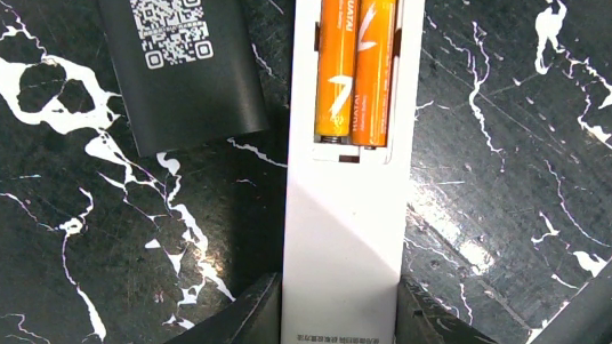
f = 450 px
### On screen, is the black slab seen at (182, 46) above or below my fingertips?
above

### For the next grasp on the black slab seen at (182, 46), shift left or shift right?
left

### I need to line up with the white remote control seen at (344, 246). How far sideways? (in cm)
0.2 cm to the right

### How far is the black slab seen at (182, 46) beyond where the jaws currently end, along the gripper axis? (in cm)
~3.5 cm

